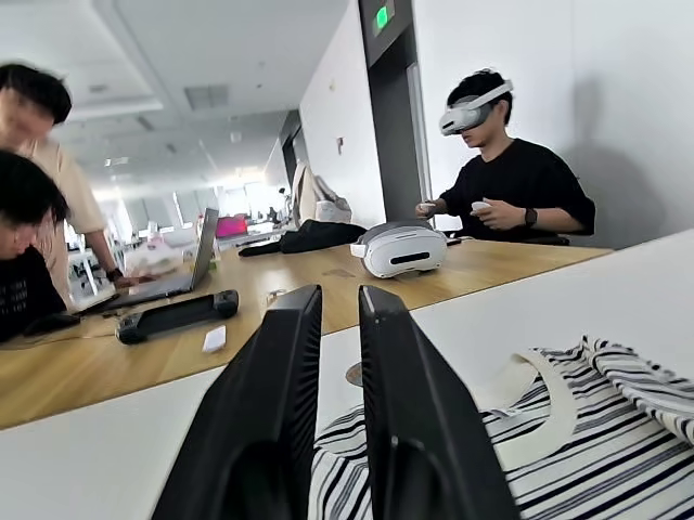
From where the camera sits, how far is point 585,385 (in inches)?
9.72

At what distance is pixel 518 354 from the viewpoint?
0.290 meters

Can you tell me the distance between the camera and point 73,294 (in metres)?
1.061

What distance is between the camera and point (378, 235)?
26.11 inches

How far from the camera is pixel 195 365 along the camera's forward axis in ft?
1.355

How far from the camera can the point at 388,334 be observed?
0.228 feet

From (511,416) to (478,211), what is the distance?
3.002 ft

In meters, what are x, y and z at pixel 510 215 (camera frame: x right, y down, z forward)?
(0.497, -0.197, 1.012)

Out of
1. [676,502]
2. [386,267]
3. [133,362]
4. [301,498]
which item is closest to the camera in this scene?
[301,498]

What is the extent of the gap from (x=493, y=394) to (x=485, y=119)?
1132 mm

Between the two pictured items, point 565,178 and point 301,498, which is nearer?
point 301,498

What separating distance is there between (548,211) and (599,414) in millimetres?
988

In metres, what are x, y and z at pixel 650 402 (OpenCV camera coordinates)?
(0.194, 0.080, 0.210)

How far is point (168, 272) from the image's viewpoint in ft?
4.085

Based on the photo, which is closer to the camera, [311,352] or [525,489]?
[311,352]

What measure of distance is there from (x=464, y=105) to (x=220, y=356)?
1133 millimetres

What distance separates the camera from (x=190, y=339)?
51.3 cm

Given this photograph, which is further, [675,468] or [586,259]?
[586,259]

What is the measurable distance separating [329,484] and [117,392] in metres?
0.315

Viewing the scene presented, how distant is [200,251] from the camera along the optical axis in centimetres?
95.4

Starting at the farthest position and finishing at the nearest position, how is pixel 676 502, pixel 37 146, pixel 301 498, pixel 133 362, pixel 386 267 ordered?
1. pixel 37 146
2. pixel 386 267
3. pixel 133 362
4. pixel 676 502
5. pixel 301 498

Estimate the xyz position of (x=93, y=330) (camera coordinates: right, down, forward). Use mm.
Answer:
(-510, 105, 657)

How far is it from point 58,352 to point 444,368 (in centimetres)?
71.9
